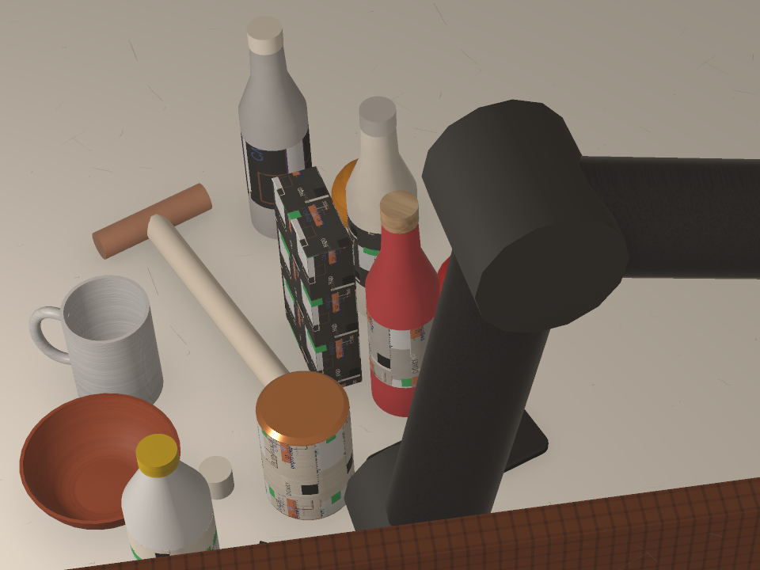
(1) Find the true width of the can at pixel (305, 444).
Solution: 0.07 meters
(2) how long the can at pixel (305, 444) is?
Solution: 0.13 meters
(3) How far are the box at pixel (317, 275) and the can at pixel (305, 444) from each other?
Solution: 0.14 meters
